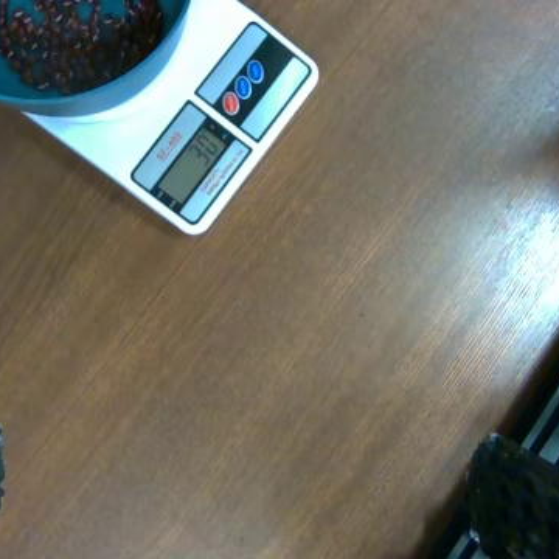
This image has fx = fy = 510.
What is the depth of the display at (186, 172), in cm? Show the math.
Actual span ≈ 5.2 cm
Edge pixels: (170, 194), (215, 135)
Span in pixels = √((215 - 170)² + (194 - 135)²) = 74 px
Depth = focal length · actual span / span in pixels = 510 · 5.2 / 74 = 35.8 cm
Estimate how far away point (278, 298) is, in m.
0.36
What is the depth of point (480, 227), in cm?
37.0
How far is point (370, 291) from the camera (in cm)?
36.3
